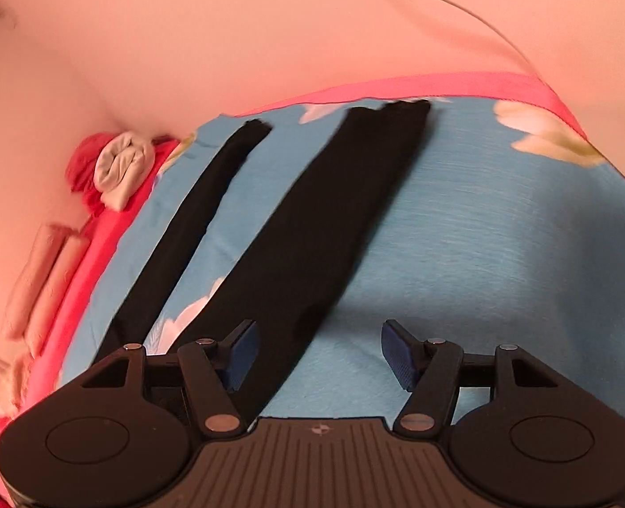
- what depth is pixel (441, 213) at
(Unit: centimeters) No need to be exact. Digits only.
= 18
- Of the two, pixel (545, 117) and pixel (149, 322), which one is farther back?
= pixel (149, 322)
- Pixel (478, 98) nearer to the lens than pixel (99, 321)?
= yes
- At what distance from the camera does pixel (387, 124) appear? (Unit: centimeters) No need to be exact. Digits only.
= 23
